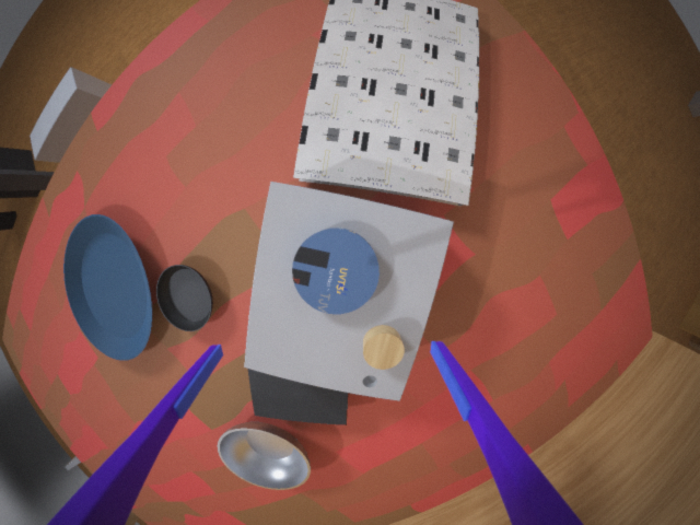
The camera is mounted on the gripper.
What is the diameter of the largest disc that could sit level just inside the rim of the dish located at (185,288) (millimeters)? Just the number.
69

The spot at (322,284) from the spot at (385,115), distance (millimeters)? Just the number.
151

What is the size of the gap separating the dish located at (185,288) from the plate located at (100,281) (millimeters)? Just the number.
7

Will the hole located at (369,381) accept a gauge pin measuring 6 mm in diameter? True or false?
True

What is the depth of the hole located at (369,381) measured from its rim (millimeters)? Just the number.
6

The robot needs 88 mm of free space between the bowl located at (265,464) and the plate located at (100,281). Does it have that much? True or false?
True

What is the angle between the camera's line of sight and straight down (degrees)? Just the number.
9

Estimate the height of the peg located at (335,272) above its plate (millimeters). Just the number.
10

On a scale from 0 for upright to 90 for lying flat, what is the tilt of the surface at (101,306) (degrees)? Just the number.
90

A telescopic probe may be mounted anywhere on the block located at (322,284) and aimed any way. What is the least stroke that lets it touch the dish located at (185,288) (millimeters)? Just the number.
61

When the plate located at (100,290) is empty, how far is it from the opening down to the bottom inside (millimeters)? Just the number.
19

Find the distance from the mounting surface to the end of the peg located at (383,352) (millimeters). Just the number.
15

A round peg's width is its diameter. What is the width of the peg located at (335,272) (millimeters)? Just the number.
54

